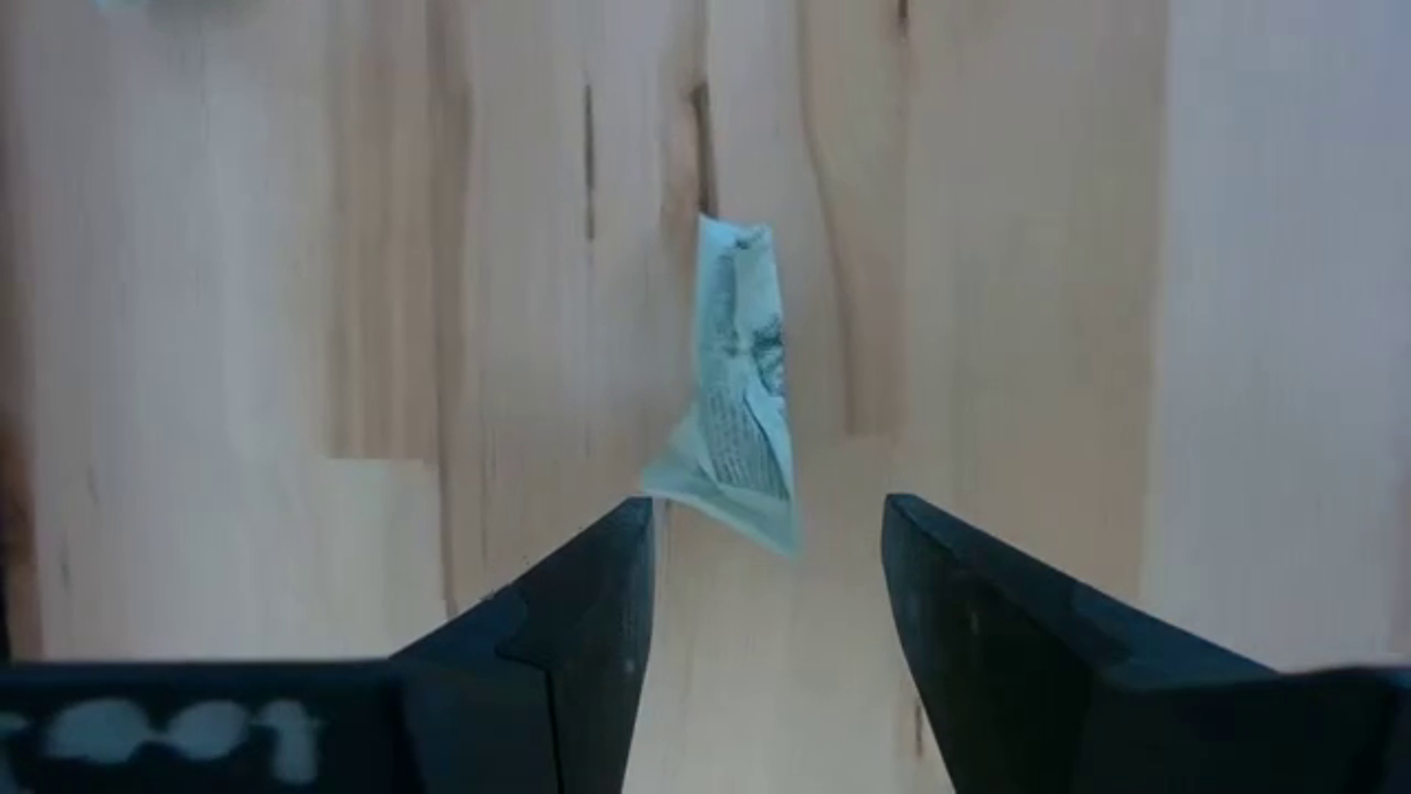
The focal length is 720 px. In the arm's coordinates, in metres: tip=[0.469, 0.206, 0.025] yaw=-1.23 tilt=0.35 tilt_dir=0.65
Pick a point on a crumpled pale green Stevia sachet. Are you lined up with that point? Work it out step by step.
Crumpled pale green Stevia sachet: pixel (739, 409)
Spot straight below the gripper: (778, 515)
Offset right in the picture ≈ -0.006 m
Offset up in the picture ≈ 0.018 m
Picture right, in the arm's axes = (cos(yaw), sin(yaw)) = (cos(-1.23), sin(-1.23)) = (0.334, -0.942)
Picture up, in the arm's axes = (-sin(yaw), cos(yaw)) = (0.942, 0.334)
Move = offset right * picture right + offset up * picture up = -0.006 * (0.334, -0.942) + 0.018 * (0.942, 0.334) = (0.015, 0.012) m
Target = tip + move = (0.469, 0.206) + (0.015, 0.012) = (0.484, 0.218) m
Distance to move = sqrt(0.015^2 + 0.012^2) = 0.019 m
Lined up (within 0.02 m)? 0.019 < 0.02, so yes
